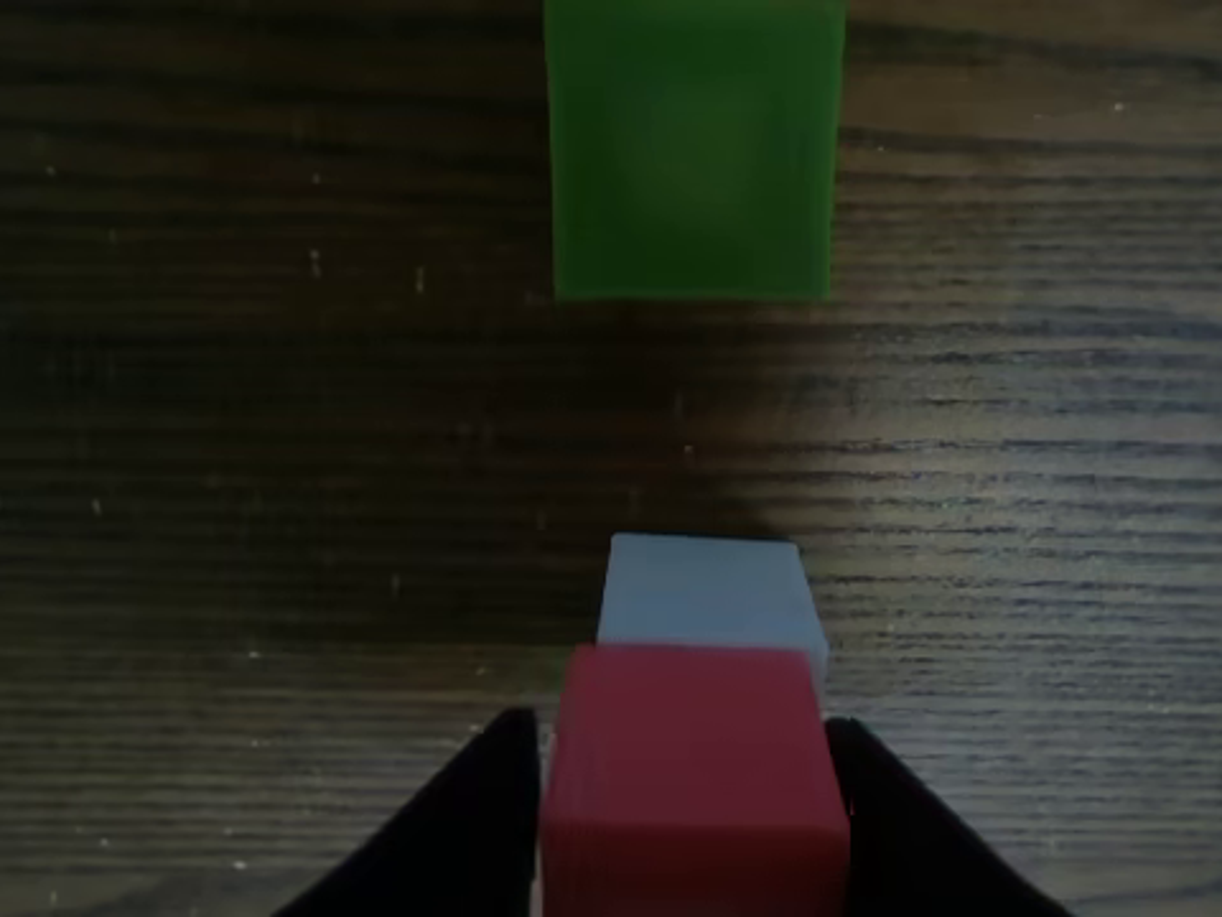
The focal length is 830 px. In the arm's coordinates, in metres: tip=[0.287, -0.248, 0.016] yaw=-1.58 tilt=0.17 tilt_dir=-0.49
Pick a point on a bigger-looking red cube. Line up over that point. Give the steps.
Bigger-looking red cube: at (696, 829)
Going straight down, the gripper lands at: (668, 649)
Error right in the image ≈ 0.002 m
Error up in the image ≈ 0.014 m, ignoring height (the point only appears below the landing spot because of the viewpoint)
Image right, in the arm's axes = (cos(yaw), sin(yaw)) = (cos(-1.58), sin(-1.58)) = (-0.009, -1.000)
Image up, in the arm's axes = (-sin(yaw), cos(yaw)) = (1.000, -0.009)
Move = error right × image right + error up × image up = 0.002 × (-0.009, -1.000) + 0.014 × (1.000, -0.009) = (0.014, -0.002) m
Target = tip + move = (0.287, -0.248) + (0.014, -0.002) = (0.301, -0.250) m
Length of the move = √(0.014² + (-0.002)²) = 0.014 m
Lined up already (within 0.02 m)? 0.014 < 0.02, so yes
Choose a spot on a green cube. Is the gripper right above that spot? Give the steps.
Green cube: at (696, 80)
Going straight down, the gripper lands at: (668, 649)
Error right in the image ≈ 0.002 m
Error up in the image ≈ 0.073 m
Image right, in the arm's axes = (cos(yaw), sin(yaw)) = (cos(-1.58), sin(-1.58)) = (-0.009, -1.000)
Image up, in the arm's axes = (-sin(yaw), cos(yaw)) = (1.000, -0.009)
Move = error right × image right + error up × image up = 0.002 × (-0.009, -1.000) + 0.073 × (1.000, -0.009) = (0.073, -0.003) m
Target = tip + move = (0.287, -0.248) + (0.073, -0.003) = (0.360, -0.251) m
Length of the move = √(0.073² + (-0.003)²) = 0.073 m
Lined up (within 0.02 m)? 0.073 ≥ 0.02, so no
